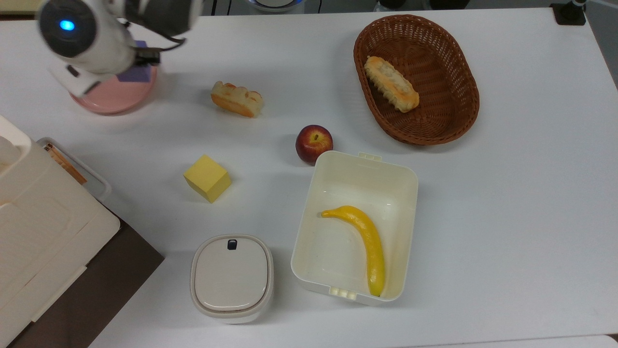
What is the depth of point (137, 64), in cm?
78.6
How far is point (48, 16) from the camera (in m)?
0.504
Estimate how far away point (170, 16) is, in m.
0.565
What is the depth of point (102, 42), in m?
0.532
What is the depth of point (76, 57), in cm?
52.9
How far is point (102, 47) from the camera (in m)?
0.538
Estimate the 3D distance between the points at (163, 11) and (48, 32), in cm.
13.8
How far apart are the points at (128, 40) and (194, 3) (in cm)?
13.2
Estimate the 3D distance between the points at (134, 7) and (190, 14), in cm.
7.1
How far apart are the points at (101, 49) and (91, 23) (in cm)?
3.4
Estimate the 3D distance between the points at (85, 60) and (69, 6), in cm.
6.5
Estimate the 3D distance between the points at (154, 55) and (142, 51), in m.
0.021
